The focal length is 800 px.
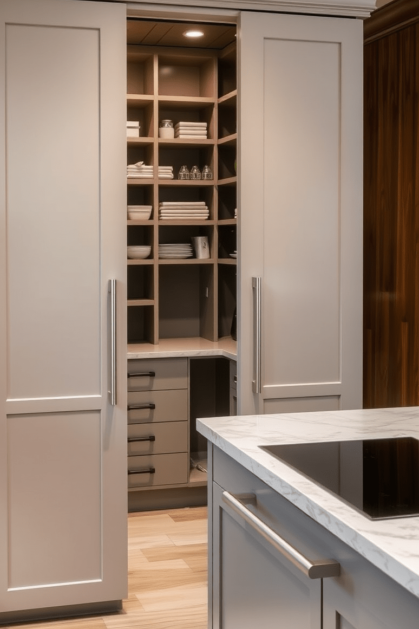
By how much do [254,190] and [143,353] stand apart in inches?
55.8

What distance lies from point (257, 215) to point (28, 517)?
4.87ft

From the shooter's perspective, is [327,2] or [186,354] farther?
[186,354]

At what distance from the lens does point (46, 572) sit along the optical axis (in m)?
3.07

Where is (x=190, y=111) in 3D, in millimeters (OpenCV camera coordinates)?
(-119, -1283, 5035)

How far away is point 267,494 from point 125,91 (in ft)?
6.12

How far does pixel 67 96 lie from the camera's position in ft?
9.85

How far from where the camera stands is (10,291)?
2.98 metres

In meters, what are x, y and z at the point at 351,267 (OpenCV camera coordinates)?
(0.60, -0.20, 3.38)

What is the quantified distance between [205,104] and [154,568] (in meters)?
2.69

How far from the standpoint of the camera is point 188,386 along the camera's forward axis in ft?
14.7

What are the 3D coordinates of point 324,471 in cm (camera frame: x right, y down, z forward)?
(24, 33, 167)

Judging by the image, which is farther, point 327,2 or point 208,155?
point 208,155

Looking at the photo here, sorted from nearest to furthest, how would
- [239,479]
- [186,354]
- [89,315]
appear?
[239,479], [89,315], [186,354]

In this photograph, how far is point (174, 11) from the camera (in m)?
3.10

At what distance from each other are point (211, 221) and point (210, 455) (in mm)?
2739

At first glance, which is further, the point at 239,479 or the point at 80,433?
the point at 80,433

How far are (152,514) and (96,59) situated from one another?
257 cm

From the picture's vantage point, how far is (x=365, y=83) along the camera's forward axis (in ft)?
12.9

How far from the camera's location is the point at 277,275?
3.27 m

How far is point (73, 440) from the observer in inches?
121

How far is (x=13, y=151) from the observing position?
2959mm

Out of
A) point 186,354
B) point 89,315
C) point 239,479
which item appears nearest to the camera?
point 239,479
